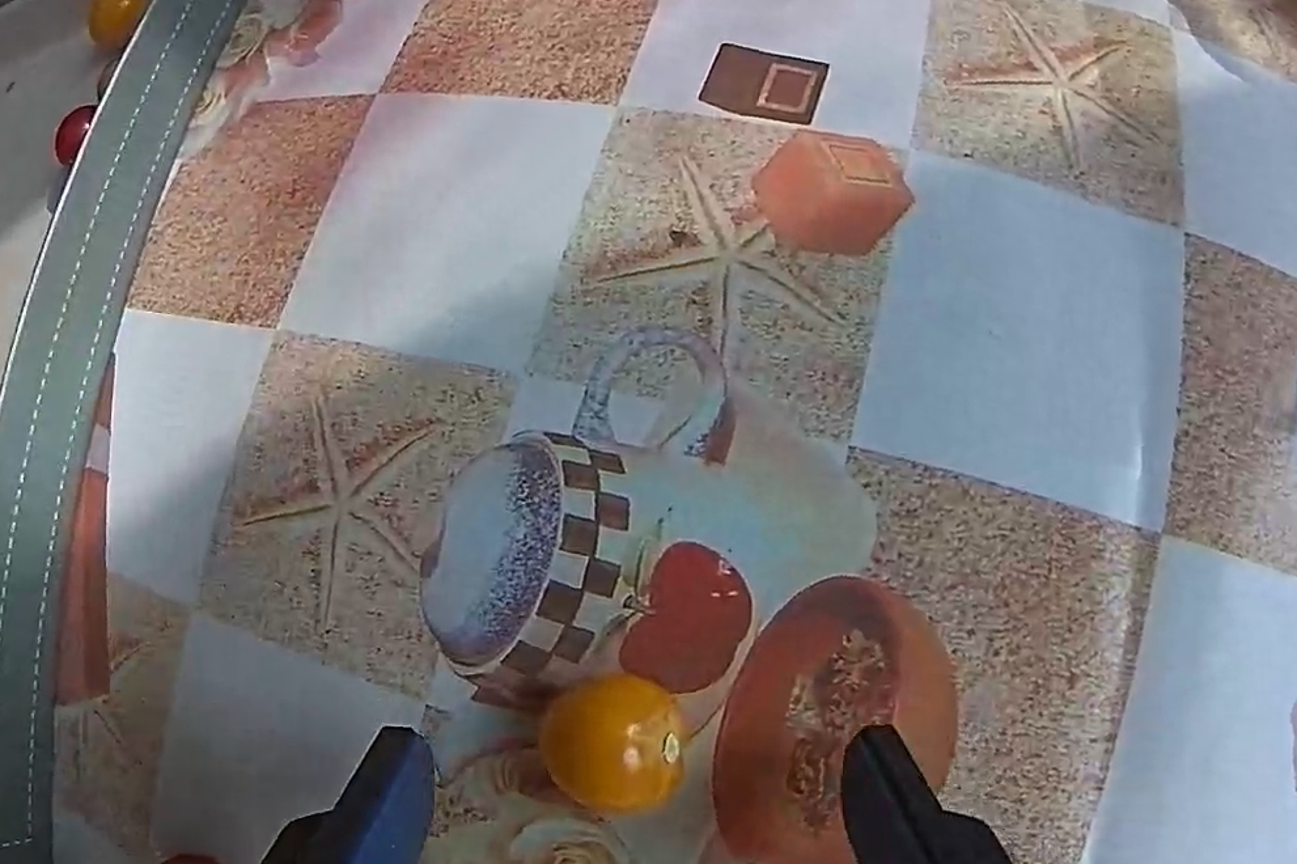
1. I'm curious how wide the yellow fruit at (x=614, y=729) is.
2.3 cm.
